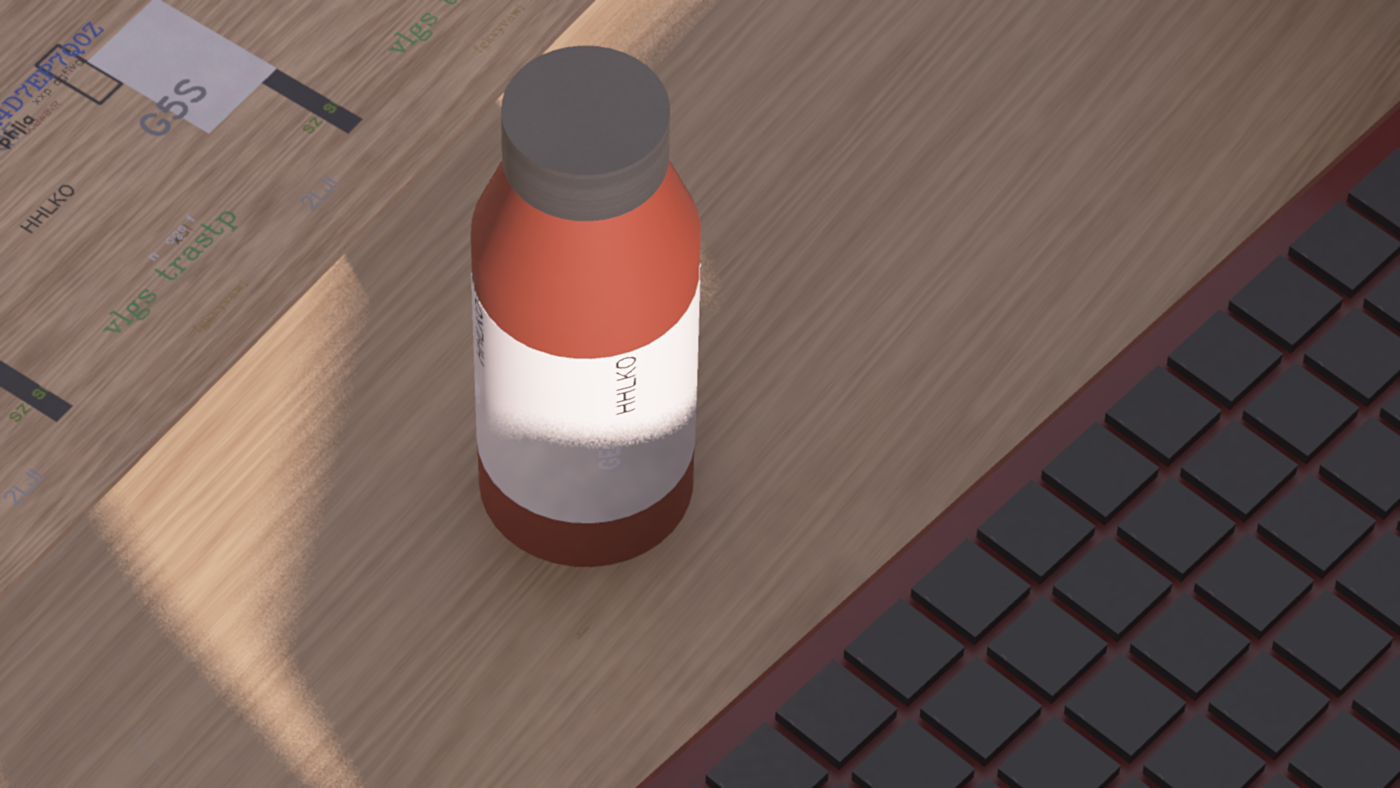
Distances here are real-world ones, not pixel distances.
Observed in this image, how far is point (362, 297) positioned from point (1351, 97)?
0.694 ft

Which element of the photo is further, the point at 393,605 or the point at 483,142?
the point at 483,142

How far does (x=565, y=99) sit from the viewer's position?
84.4 cm

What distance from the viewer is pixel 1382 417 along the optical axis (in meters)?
0.927

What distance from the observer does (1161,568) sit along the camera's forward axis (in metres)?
0.905

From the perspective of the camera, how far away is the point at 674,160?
981 millimetres

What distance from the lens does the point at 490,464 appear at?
35.83 inches

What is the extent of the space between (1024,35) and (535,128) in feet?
0.631

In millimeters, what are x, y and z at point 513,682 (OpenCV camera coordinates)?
(-35, 55, 904)

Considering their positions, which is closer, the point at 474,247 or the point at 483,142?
the point at 474,247

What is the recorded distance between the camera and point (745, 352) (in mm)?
952

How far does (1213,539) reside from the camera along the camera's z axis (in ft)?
2.972

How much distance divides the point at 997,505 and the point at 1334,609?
2.65 inches

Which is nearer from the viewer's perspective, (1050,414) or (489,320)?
(489,320)

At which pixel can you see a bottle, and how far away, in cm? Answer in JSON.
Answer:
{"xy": [585, 314], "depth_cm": 85.7}

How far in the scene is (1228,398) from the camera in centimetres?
92.6

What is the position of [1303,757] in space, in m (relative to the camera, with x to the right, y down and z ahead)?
(0.111, 0.067, 0.877)

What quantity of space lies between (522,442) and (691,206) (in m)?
0.059
